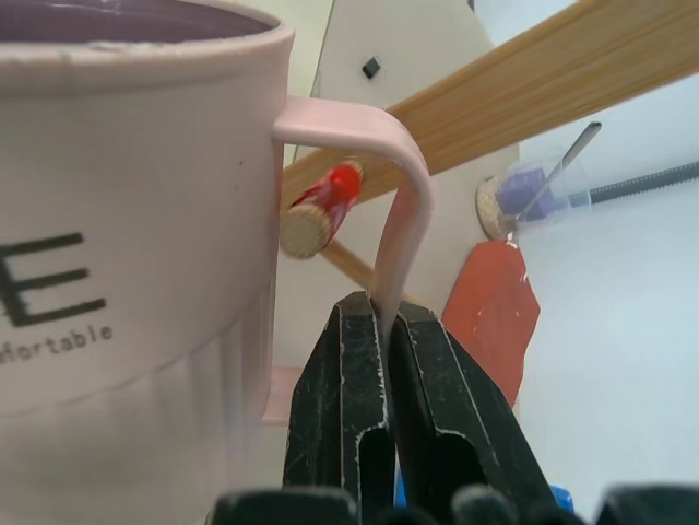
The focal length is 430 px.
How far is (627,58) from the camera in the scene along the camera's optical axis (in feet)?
0.32

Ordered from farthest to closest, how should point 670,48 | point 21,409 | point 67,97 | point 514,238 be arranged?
1. point 514,238
2. point 670,48
3. point 21,409
4. point 67,97

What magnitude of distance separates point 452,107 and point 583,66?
0.110ft

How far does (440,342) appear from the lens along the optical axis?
0.07m

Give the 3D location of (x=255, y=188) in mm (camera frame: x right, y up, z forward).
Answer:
(-15, 12, 73)

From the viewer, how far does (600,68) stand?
0.10 metres

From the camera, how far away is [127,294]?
6.3 centimetres

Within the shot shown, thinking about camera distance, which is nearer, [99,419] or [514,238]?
[99,419]

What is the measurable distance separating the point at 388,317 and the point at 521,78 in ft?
0.25

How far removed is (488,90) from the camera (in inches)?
4.55

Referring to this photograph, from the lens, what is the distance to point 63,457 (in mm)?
78

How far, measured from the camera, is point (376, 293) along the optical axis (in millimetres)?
82

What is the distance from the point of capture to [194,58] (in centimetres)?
5.1

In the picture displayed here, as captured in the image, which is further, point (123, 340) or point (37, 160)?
point (123, 340)

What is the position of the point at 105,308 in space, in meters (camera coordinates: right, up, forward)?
(-0.035, -0.007, 0.063)

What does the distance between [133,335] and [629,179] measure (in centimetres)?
86.2

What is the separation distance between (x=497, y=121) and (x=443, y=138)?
0.054 ft
